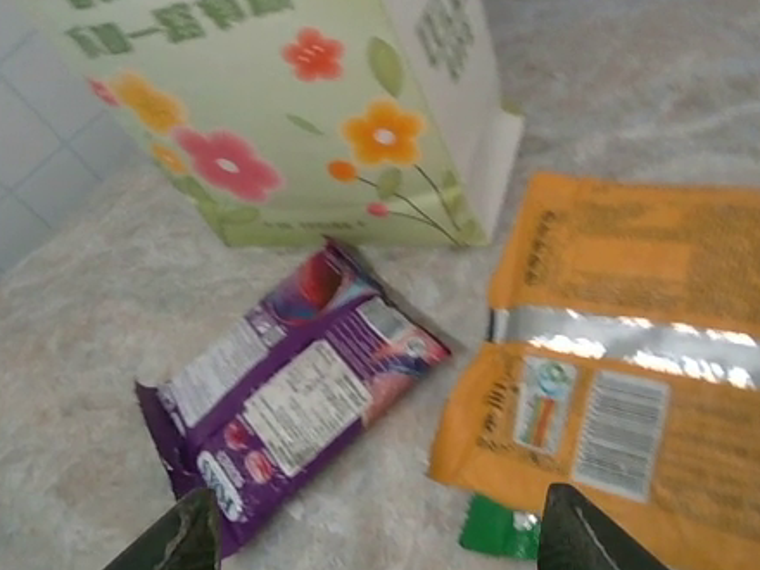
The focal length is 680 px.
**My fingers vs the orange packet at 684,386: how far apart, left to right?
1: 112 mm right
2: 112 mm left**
1

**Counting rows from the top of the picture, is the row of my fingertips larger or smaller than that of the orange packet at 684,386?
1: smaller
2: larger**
2

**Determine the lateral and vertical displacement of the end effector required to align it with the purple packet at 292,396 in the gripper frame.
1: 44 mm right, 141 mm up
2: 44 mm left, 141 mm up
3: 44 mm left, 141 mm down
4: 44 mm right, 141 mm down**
3

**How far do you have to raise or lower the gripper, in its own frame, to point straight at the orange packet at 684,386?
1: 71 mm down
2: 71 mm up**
1

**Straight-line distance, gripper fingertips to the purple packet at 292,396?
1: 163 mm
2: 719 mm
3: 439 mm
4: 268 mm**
4

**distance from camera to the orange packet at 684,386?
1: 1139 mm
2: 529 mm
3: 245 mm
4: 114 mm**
3

